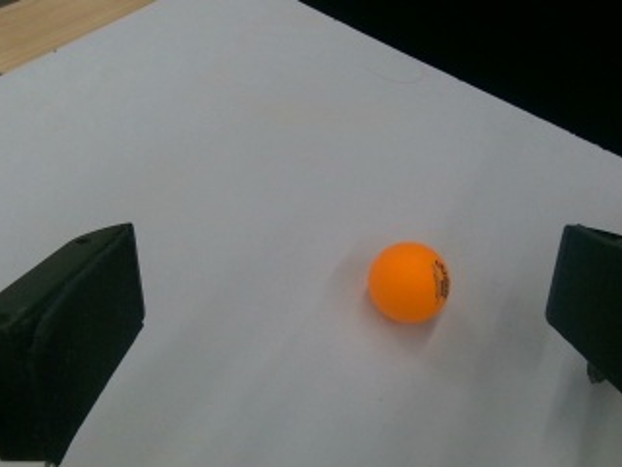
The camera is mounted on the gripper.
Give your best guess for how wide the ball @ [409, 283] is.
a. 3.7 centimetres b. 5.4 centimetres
a

